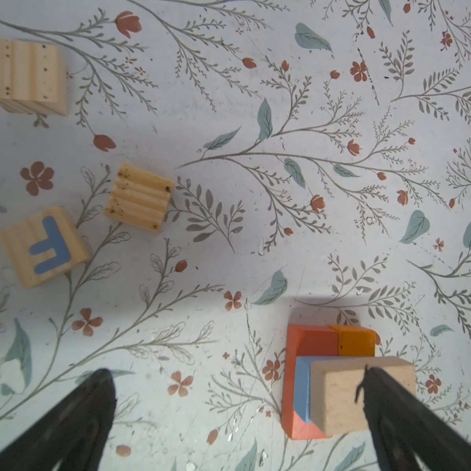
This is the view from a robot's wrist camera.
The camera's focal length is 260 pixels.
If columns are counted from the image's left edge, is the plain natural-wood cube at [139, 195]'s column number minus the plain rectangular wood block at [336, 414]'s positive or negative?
Negative.
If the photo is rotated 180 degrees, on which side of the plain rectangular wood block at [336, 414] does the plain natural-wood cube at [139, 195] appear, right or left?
Right.
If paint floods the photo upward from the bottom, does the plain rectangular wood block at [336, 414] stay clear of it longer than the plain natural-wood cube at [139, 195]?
No.
